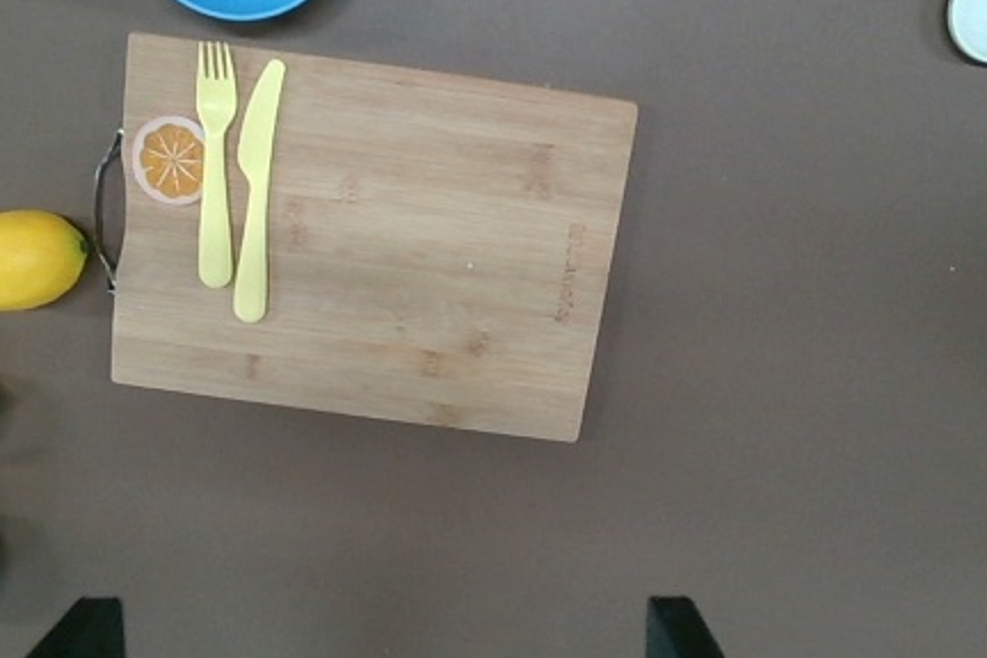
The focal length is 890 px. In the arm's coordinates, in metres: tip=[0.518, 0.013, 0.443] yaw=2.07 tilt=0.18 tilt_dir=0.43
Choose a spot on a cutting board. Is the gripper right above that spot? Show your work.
Cutting board: pixel (444, 204)
Where the gripper would land: (435, 201)
Error right in the picture ≈ 0.006 m
Error up in the picture ≈ -0.002 m
Picture right, in the arm's axes = (cos(yaw), sin(yaw)) = (cos(2.07), sin(2.07)) = (-0.479, 0.878)
Picture up, in the arm's axes = (-sin(yaw), cos(yaw)) = (-0.878, -0.479)
Move = error right × picture right + error up × picture up = 0.006 × (-0.479, 0.878) + (-0.002) × (-0.878, -0.479) = (-0.001, 0.006) m
Target = tip + move = (0.518, 0.013) + (-0.001, 0.006) = (0.517, 0.019) m
Length of the move = √((-0.001)² + 0.006²) = 0.006 m
Lined up (within 0.02 m)? 0.006 < 0.02, so yes
